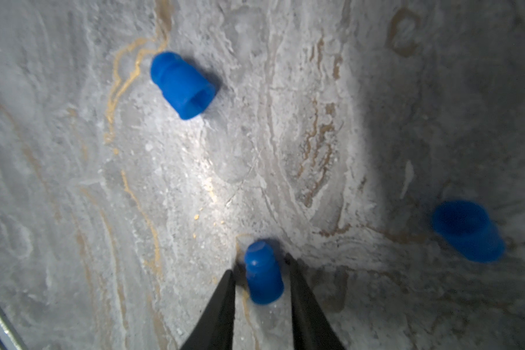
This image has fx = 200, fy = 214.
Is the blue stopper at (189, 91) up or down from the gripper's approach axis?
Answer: Move up.
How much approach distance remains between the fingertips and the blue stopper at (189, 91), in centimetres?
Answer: It's 0.6 cm.
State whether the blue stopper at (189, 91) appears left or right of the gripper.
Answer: Left, no doubt.
